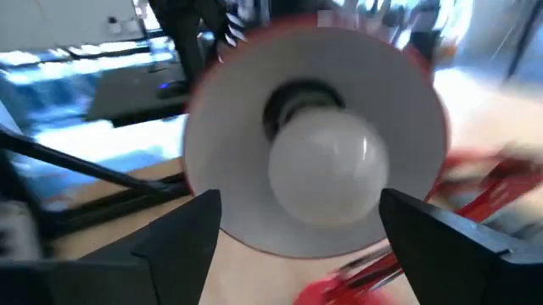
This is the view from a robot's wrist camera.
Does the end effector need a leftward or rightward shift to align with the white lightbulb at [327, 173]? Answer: right
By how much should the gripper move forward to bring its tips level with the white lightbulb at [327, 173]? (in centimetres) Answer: 2.2
